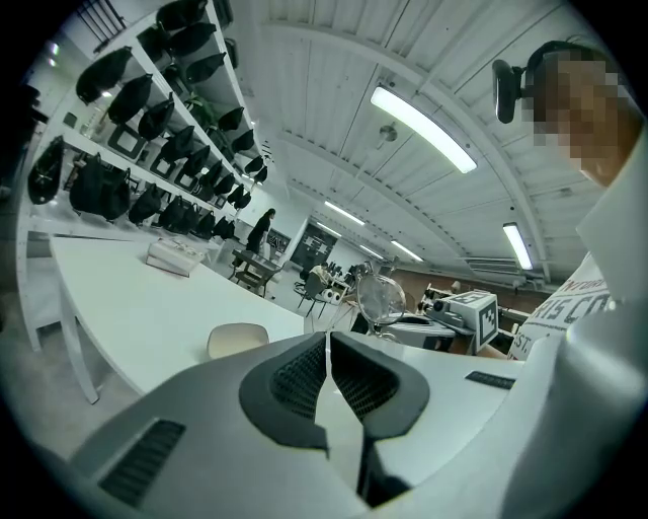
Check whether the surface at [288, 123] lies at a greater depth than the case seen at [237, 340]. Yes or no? yes
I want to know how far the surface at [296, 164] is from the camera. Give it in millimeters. Maybe 3393 millimeters.
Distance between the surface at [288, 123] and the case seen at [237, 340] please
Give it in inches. They're about 124.2 inches apart.
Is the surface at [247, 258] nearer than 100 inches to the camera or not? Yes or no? yes
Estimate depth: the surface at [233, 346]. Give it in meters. The camera is 0.282 meters from the surface at [233, 346].
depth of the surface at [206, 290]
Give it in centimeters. The camera is 46.5 centimeters from the surface at [206, 290].
